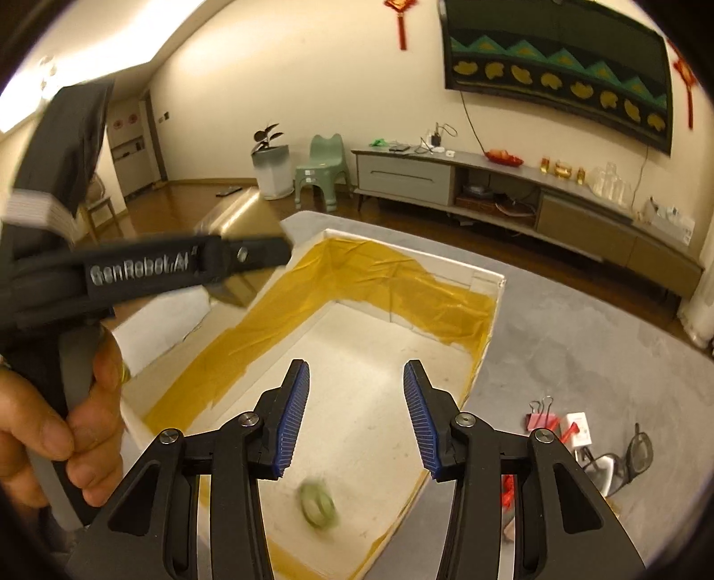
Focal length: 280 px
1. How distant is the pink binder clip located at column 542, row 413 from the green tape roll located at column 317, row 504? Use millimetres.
approx 261 mm
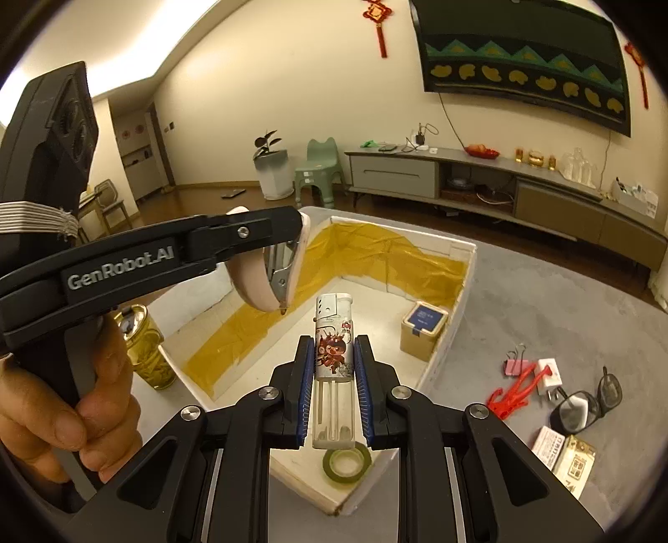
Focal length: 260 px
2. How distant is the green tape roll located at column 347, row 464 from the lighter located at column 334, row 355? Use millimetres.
approx 176 mm
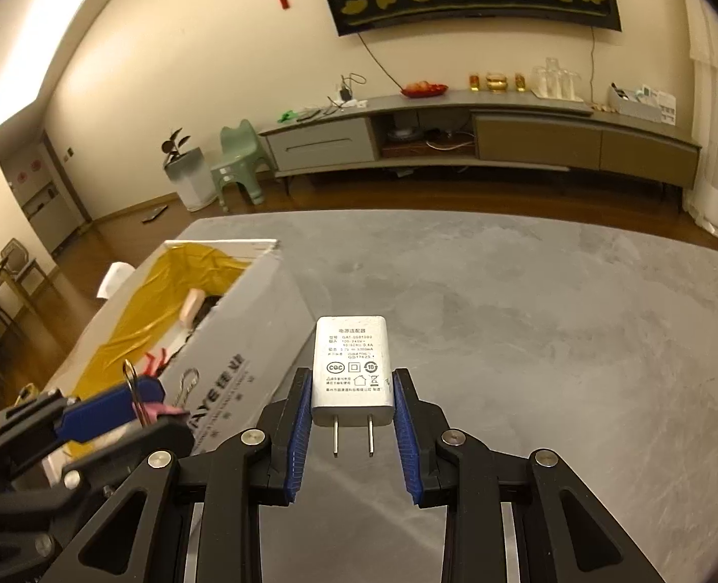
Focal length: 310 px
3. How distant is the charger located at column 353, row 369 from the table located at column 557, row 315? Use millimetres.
approx 276 mm
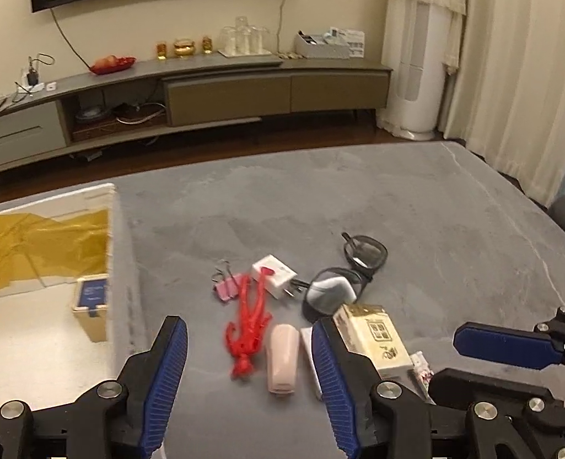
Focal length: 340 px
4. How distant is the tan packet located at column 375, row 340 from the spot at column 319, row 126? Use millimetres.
approx 1737 mm
